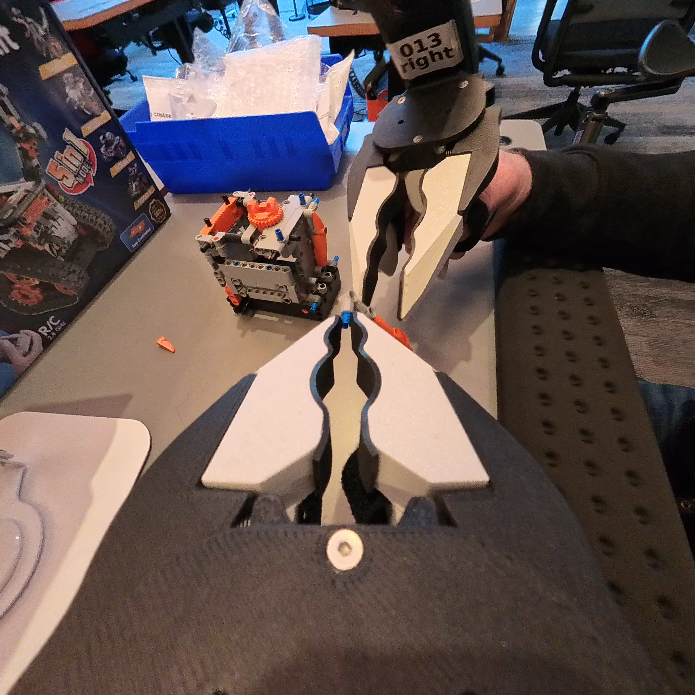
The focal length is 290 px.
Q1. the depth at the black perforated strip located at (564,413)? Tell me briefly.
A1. Close to 21.1 cm.

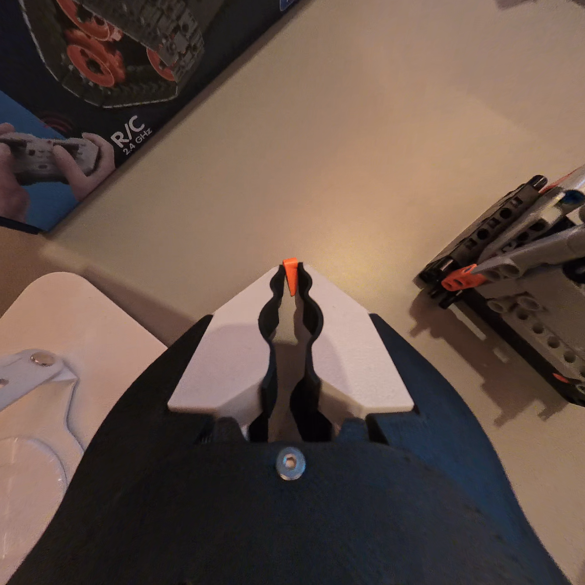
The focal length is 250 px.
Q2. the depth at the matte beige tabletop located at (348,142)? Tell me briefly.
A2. Close to 16.1 cm.

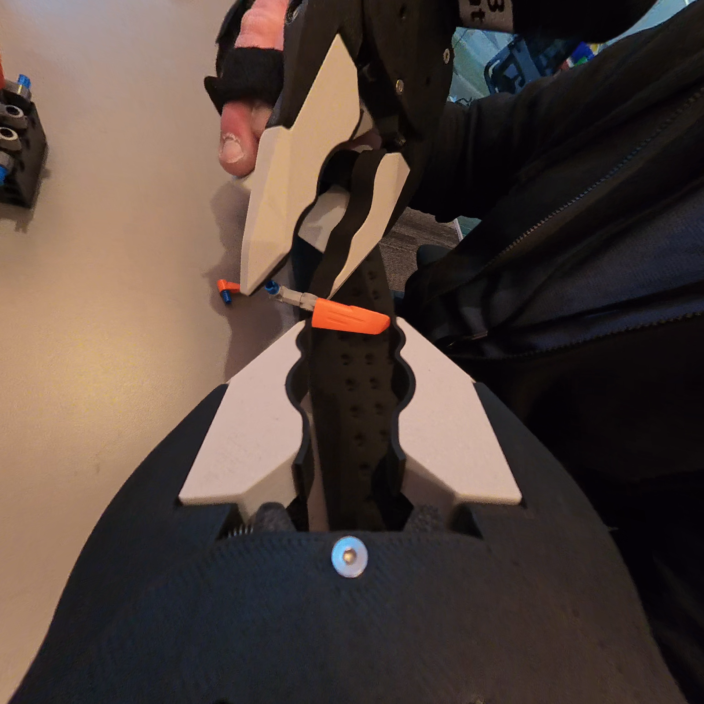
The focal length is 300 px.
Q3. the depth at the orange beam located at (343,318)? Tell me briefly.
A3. Close to 14.8 cm.

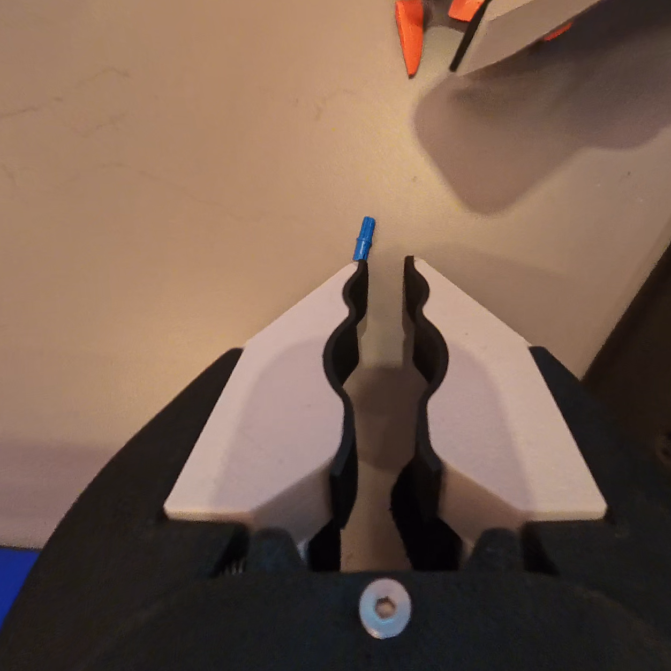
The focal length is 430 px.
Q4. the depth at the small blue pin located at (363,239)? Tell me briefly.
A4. Close to 14.7 cm.

